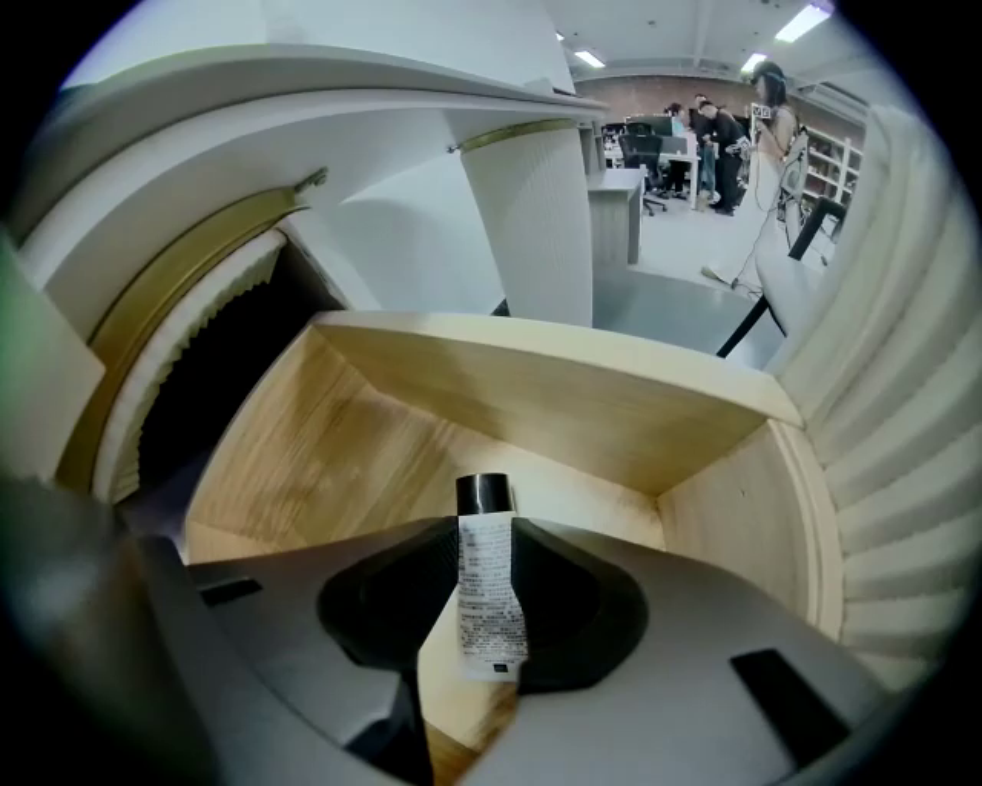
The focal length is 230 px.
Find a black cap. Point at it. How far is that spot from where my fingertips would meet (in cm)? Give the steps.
Where the fingertips would meet: at (472, 513), depth ~ 10.7 cm
Black cap: at (479, 492), depth ~ 11.8 cm
Forward = object depth - fingertip depth = 11.8 - 10.7 = 1.1 cm
Right of the fingertips ~ 0.3 cm
Down from the fingertips ~ -0.7 cm
Total distance = sqrt(forward**2 + right**2 + down**2) = sqrt(1.1**2 + 0.3**2 + (-0.7)**2) = 1.3 cm
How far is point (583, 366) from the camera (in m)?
0.067
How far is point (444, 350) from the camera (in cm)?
10.0
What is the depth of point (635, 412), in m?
0.070
